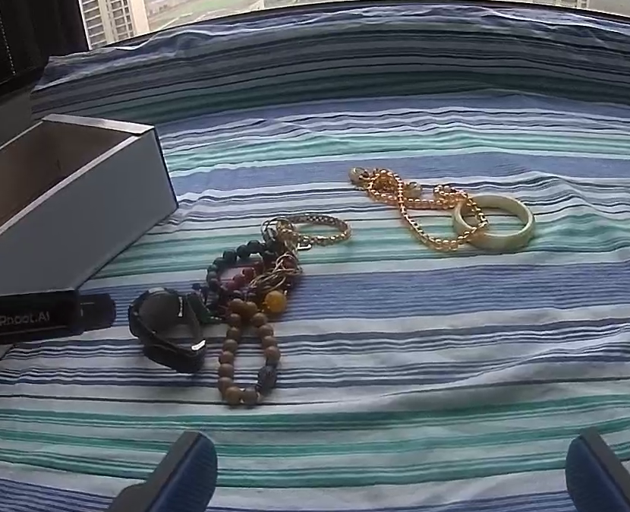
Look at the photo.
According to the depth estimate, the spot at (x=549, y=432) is 9.7 inches from the camera.
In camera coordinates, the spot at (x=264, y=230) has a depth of 16.4 inches.
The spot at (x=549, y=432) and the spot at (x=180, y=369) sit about 10.1 inches from each other.
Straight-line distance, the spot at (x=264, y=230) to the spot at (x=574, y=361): 10.9 inches.
